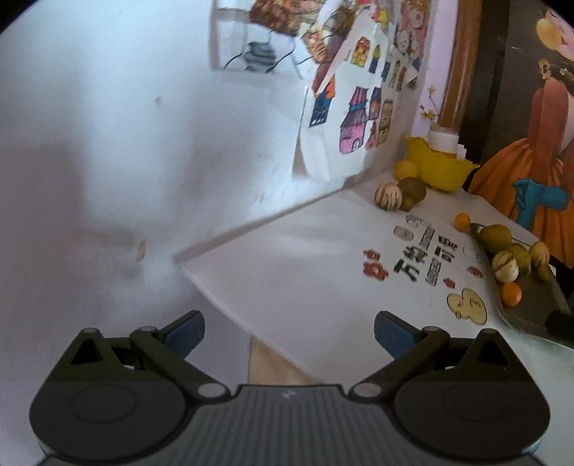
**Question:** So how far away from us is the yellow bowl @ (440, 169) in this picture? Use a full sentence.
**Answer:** In camera coordinates, the yellow bowl @ (440, 169) has a depth of 55.4 cm.

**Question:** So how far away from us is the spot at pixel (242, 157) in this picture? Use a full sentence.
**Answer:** In camera coordinates, the spot at pixel (242, 157) has a depth of 25.3 cm.

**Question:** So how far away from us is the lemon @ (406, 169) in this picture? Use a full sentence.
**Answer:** In camera coordinates, the lemon @ (406, 169) has a depth of 57.5 cm.

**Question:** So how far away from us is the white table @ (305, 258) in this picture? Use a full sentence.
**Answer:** In camera coordinates, the white table @ (305, 258) has a depth of 28.6 cm.

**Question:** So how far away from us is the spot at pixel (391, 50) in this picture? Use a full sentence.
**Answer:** In camera coordinates, the spot at pixel (391, 50) has a depth of 35.9 cm.

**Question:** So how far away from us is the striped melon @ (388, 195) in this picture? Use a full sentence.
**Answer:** In camera coordinates, the striped melon @ (388, 195) has a depth of 41.7 cm.

